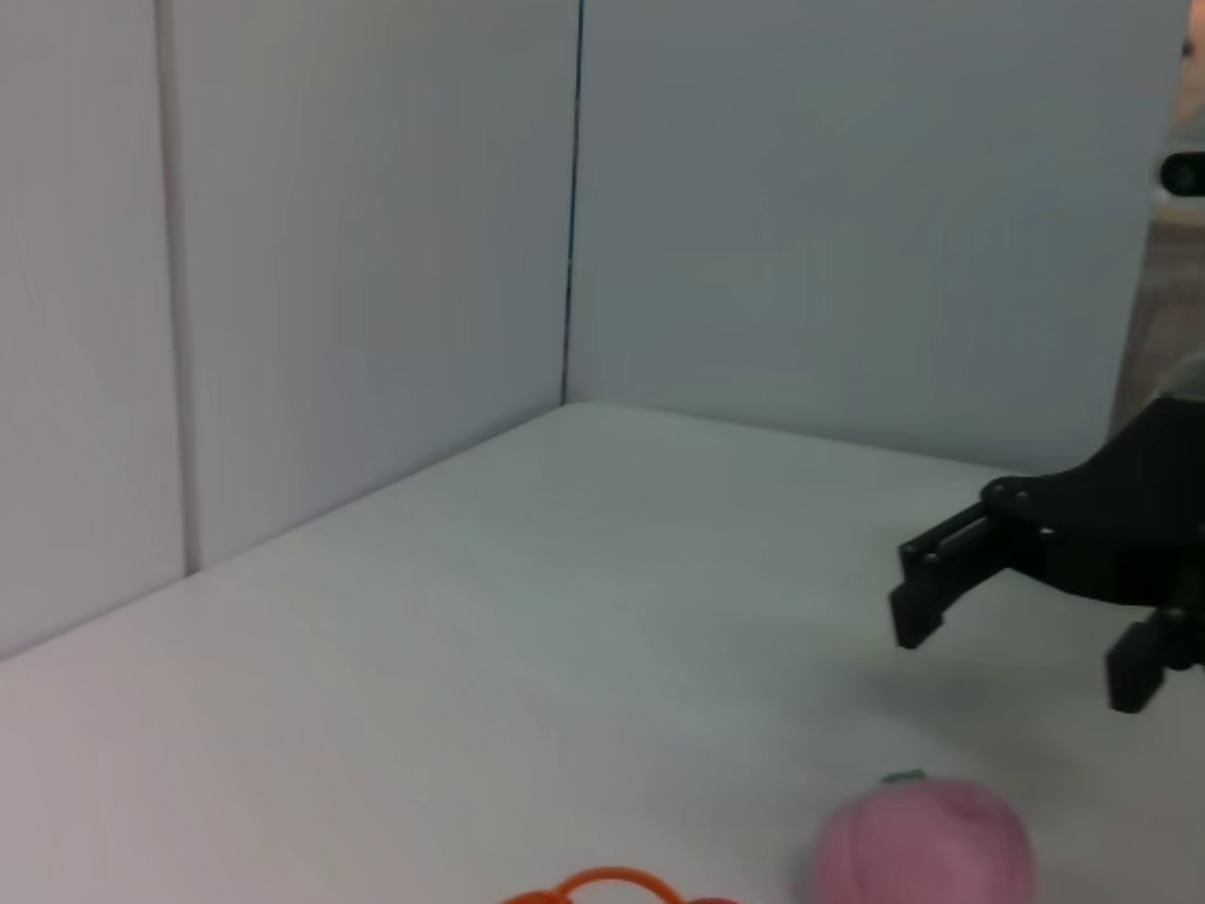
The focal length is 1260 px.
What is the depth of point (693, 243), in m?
0.924
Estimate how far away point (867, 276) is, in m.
0.892
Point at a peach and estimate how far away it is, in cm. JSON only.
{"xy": [921, 865], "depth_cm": 37.1}
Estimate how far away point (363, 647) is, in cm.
57.6
